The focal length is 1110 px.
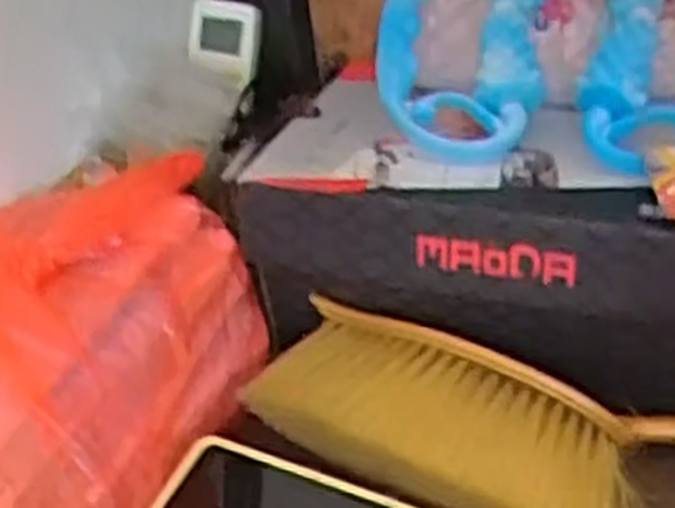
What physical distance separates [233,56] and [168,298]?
0.284 m

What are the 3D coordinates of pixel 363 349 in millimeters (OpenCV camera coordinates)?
(16, 57, 661)

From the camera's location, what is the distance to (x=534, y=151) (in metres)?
0.672

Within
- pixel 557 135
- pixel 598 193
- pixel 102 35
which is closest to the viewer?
pixel 598 193

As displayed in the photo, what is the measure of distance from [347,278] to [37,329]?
180 millimetres

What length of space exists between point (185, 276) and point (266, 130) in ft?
0.543

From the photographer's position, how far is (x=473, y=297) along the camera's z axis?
625mm

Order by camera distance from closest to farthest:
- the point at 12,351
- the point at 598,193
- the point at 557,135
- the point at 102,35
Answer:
the point at 12,351 → the point at 598,193 → the point at 557,135 → the point at 102,35

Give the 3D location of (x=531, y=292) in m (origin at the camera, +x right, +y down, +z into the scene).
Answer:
(0.108, 0.021, 0.611)

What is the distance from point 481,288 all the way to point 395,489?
123mm

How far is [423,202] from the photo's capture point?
62.4 centimetres

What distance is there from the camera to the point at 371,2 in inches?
29.60

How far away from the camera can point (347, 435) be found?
619 millimetres

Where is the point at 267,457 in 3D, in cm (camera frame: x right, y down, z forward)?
(-4.0, 11.7, 63.1)

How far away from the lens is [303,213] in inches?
24.98

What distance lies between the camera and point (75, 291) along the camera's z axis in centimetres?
60.7

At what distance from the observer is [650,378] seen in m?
0.638

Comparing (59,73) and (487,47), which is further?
(59,73)

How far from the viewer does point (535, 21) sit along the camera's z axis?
28.37 inches

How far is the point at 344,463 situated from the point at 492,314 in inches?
4.72

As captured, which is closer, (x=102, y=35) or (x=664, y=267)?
(x=664, y=267)

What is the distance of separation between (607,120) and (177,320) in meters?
0.271

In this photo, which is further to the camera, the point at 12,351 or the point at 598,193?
the point at 598,193
